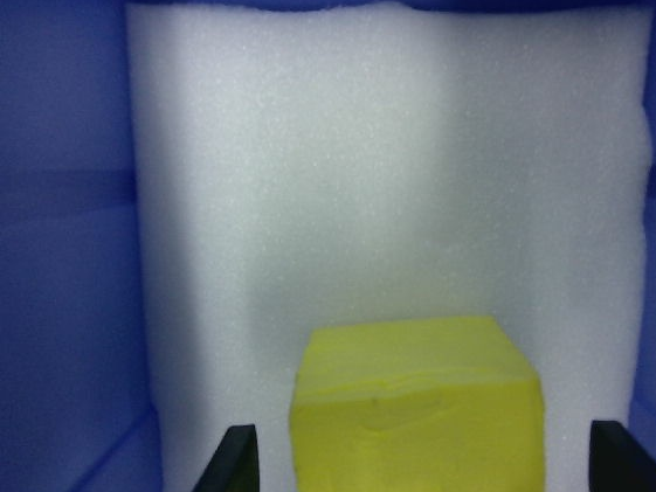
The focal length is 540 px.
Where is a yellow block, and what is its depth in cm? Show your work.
Location: (416, 415)
Endpoints: (290, 418), (541, 418)
Apparent size = 541 - 290 = 251 px
Real size: about 6.0 cm
Depth = focal length * real size / apparent size = 540 * 6.0 / 251 = 12.9 cm
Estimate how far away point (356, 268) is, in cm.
18.5
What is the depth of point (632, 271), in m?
0.18
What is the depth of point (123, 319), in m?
0.17
